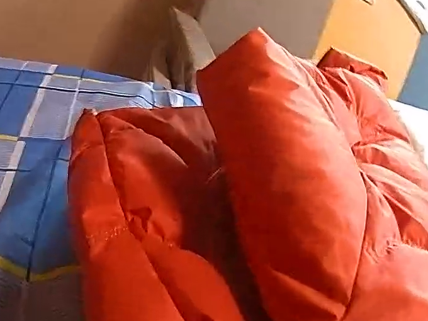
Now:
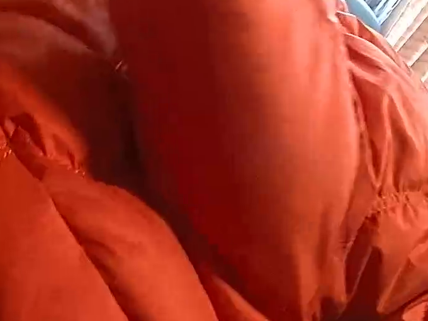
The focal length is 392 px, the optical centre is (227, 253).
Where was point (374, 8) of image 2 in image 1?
out of view
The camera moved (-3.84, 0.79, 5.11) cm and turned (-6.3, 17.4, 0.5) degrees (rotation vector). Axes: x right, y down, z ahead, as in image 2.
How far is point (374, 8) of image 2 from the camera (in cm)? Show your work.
Match in image 1: out of view, so can't triangulate
Depth by eye ≈ 143.9 cm
